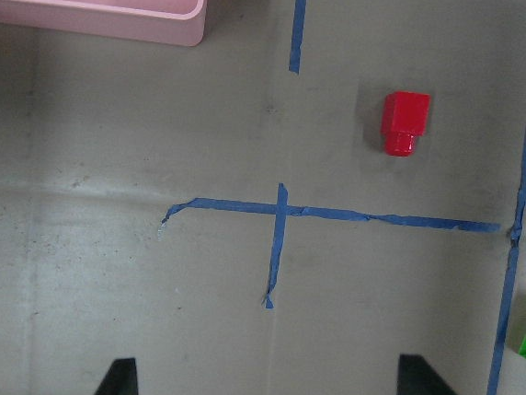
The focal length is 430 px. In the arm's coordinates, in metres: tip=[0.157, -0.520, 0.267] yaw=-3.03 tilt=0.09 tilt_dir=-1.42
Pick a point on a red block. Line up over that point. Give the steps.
Red block: pixel (406, 108)
Spot straight below the gripper: (247, 262)
Gap right in the image ≈ 0.147 m
Gap up in the image ≈ 0.143 m
Image right, in the arm's axes = (cos(yaw), sin(yaw)) = (cos(-3.03), sin(-3.03)) = (-0.994, -0.111)
Image up, in the arm's axes = (-sin(yaw), cos(yaw)) = (0.111, -0.994)
Move = gap right × image right + gap up × image up = 0.147 × (-0.994, -0.111) + 0.143 × (0.111, -0.994) = (-0.130, -0.158) m
Goal = tip + move = (0.157, -0.520) + (-0.130, -0.158) = (0.027, -0.678) m
Distance to move = √((-0.130)² + (-0.158)²) = 0.205 m
Already lined up (within 0.02 m)? 0.205 ≥ 0.02, so no
